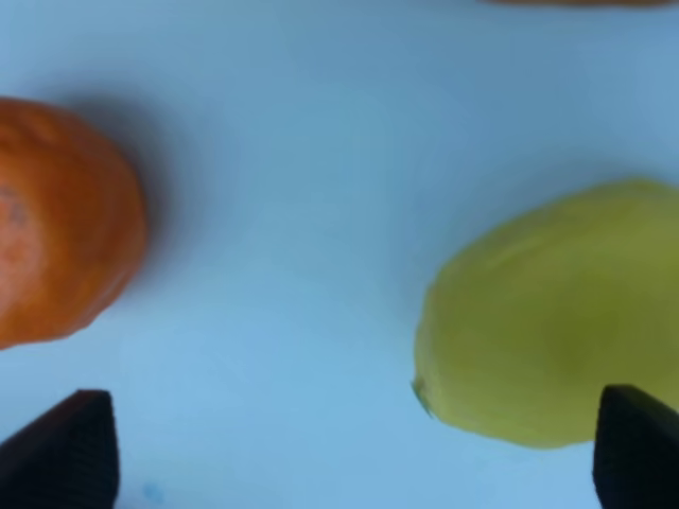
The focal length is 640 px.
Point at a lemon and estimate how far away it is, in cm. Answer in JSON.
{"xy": [557, 308], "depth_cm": 14.2}
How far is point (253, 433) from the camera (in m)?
0.22
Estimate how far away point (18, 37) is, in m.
0.21
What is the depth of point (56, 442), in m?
0.10
